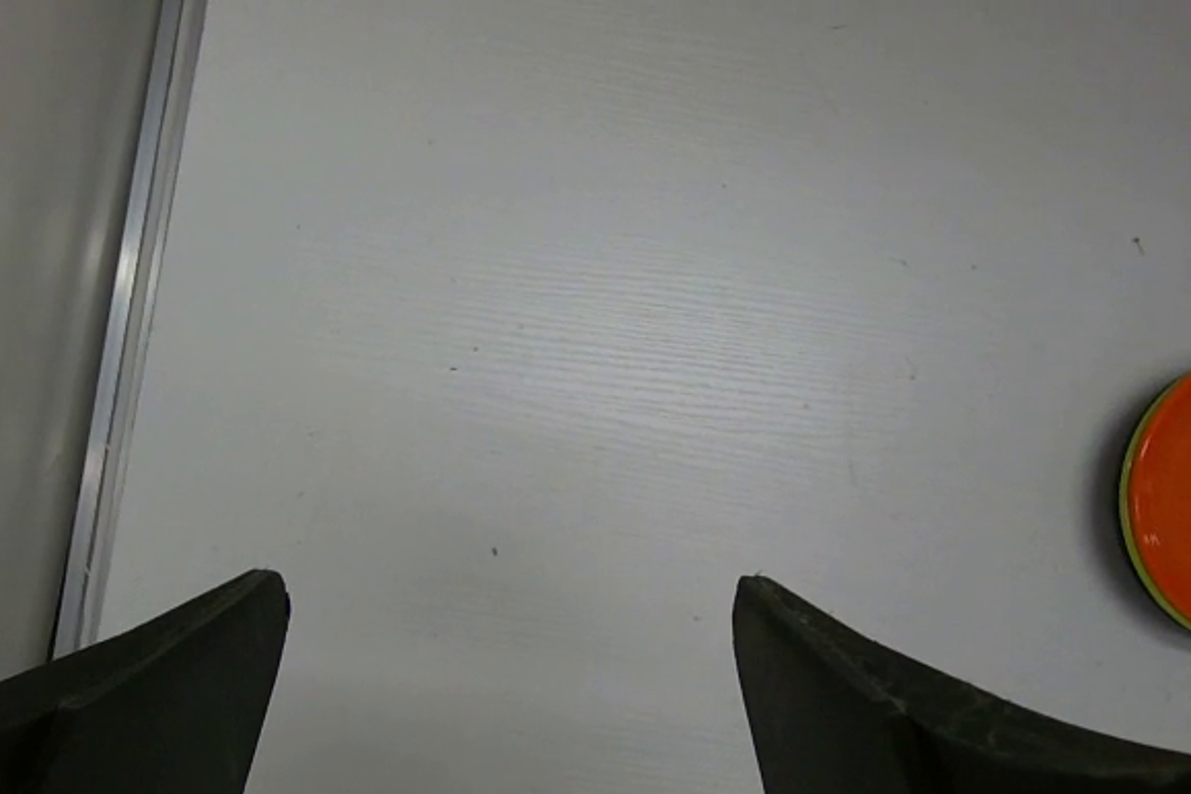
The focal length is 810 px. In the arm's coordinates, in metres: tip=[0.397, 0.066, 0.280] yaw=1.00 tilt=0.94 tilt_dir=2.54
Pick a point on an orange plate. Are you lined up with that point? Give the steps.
Orange plate: pixel (1163, 513)
Where the gripper would land, going straight down: (506, 563)
Gap right in the image ≈ 0.331 m
Gap up in the image ≈ 0.026 m
Image right, in the arm's axes = (cos(yaw), sin(yaw)) = (cos(1.00), sin(1.00)) = (0.540, 0.841)
Image up, in the arm's axes = (-sin(yaw), cos(yaw)) = (-0.841, 0.540)
Move = gap right · image right + gap up · image up = 0.331 · (0.540, 0.841) + 0.026 · (-0.841, 0.540) = (0.157, 0.292) m
Goal = tip + move = (0.397, 0.066) + (0.157, 0.292) = (0.554, 0.358) m
Distance to move = √(0.157² + 0.292²) = 0.332 m
Lined up (within 0.02 m)? 0.332 ≥ 0.02, so no
